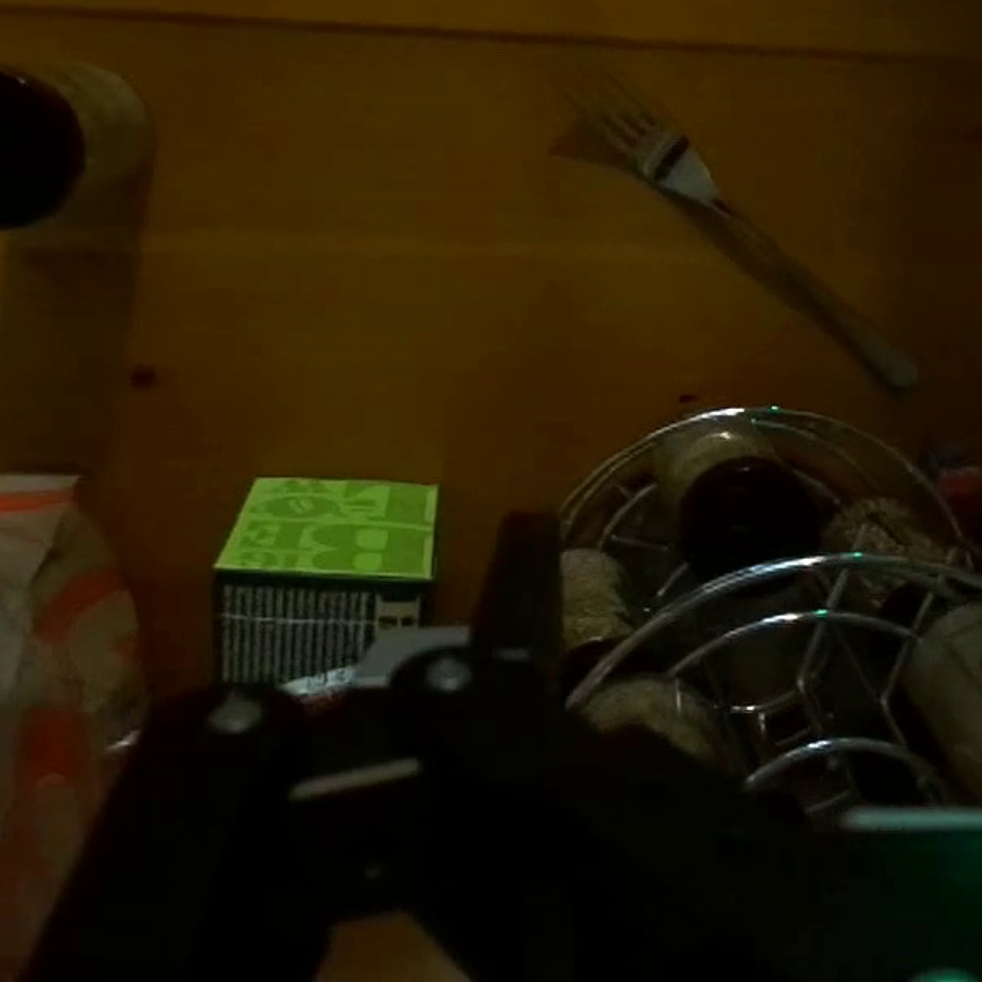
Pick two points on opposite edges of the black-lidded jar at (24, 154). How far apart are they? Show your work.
Actual size ~ 4.3 cm
Edges: (23, 66), (26, 225)
Apparent size = sqrt((26 - 23)**2 + (225 - 66)**2) = 159 px
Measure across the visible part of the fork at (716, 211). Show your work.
Actual size ~ 16.9 cm
Edges: (583, 76), (893, 390)
Apparent size = sqrt((893 - 583)**2 + (390 - 76)**2) = 441 px
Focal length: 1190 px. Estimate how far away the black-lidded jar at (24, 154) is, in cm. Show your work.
Depth = focal length * actual size / apparent size = 1190 * 4.3 / 159 = 32.2 cm
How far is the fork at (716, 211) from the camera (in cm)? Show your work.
Depth = focal length * actual size / apparent size = 1190 * 16.9 / 441 = 45.6 cm
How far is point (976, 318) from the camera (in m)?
0.467
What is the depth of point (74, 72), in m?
0.377
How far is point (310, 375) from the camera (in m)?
0.447
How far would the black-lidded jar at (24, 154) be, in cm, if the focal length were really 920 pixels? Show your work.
Depth = focal length * actual size / apparent size = 920 * 4.3 / 159 = 24.9 cm
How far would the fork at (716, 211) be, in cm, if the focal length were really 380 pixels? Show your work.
Depth = focal length * actual size / apparent size = 380 * 16.9 / 441 = 14.6 cm
